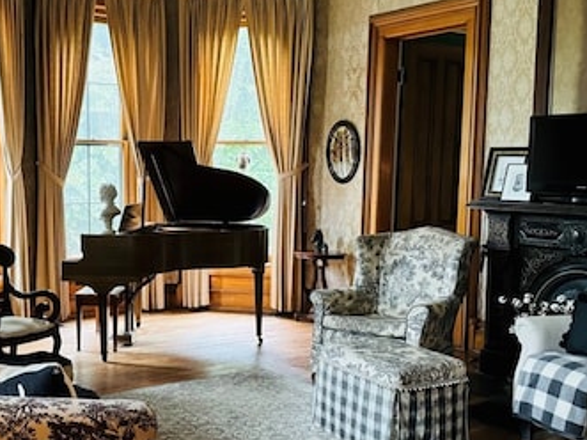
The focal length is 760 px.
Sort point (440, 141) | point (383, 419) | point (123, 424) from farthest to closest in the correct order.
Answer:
point (440, 141)
point (383, 419)
point (123, 424)

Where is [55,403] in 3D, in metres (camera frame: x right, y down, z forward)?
(-0.68, 0.53, 2.12)

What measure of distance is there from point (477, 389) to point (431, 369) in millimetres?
1497

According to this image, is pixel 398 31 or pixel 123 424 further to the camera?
pixel 398 31

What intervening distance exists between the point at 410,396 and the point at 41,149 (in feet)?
12.9

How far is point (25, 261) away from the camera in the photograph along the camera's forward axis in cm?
610

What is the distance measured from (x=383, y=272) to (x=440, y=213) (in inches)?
85.4

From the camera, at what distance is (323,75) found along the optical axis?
7.15 meters

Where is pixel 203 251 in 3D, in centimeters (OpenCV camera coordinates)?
(-65, 22, 543)

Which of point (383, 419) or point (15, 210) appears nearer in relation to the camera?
point (383, 419)

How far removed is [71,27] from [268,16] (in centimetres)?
178

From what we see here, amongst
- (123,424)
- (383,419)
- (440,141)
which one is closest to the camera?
(123,424)

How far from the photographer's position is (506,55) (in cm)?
564

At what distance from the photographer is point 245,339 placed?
6176 mm

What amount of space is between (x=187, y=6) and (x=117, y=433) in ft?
17.9

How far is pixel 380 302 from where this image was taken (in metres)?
5.18

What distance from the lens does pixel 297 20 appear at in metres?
7.00

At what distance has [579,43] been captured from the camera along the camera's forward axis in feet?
16.8

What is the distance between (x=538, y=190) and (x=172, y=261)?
2.42 meters

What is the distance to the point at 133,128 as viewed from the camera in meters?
6.80

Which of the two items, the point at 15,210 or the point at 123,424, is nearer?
the point at 123,424

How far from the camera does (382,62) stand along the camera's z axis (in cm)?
667

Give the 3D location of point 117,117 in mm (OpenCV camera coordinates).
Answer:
(-1605, -934, 6856)
